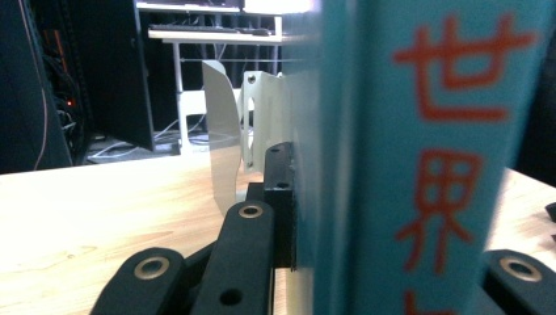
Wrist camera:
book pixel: <420, 158>
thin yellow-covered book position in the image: no thin yellow-covered book in this image
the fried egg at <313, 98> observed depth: no fried egg visible
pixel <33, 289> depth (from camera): 0.239 m
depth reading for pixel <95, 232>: 0.303 m
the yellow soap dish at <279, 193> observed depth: yellow soap dish not found
